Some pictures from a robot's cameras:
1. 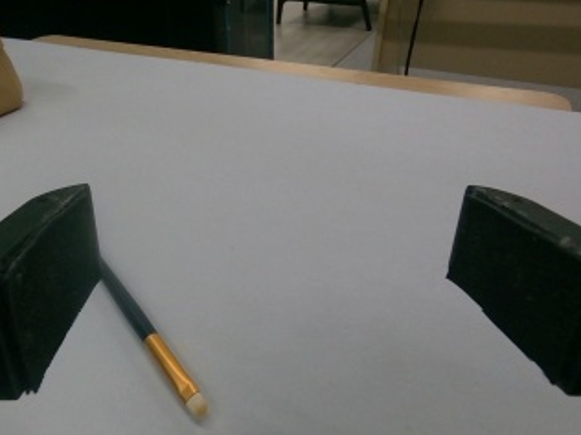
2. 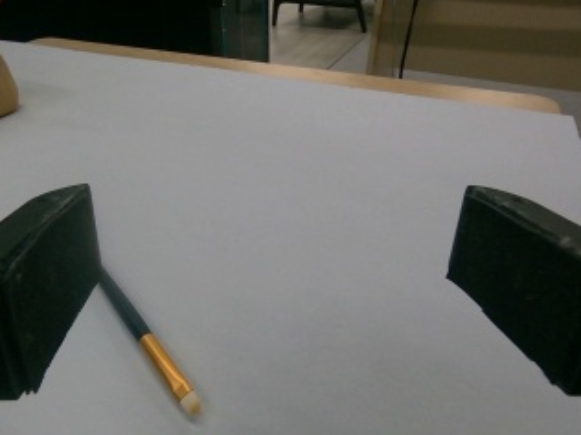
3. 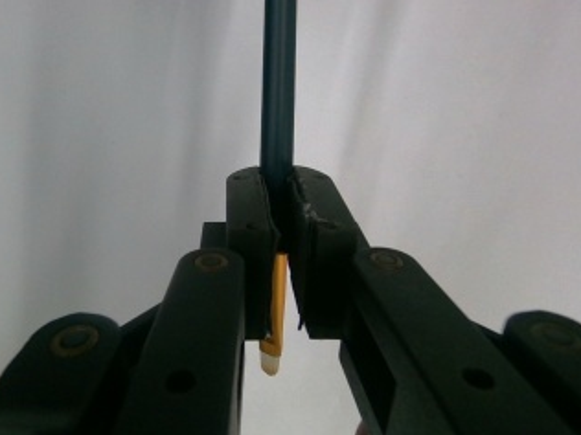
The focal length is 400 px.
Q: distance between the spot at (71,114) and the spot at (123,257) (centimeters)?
6.8 centimeters.
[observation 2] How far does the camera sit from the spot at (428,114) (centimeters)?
37.7 centimeters.
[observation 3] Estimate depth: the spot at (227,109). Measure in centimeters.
16.5 centimeters.
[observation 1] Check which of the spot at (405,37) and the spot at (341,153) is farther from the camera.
The spot at (405,37).
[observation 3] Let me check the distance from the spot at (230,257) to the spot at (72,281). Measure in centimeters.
14.4 centimeters.
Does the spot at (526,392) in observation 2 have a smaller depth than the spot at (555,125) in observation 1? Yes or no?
Yes.
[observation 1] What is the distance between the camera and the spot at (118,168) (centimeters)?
29.4 centimeters.
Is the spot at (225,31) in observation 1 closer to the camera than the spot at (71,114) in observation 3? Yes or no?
No.
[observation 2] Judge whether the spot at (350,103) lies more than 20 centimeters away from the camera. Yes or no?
Yes.
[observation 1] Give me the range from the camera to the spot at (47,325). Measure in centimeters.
6.8 centimeters.
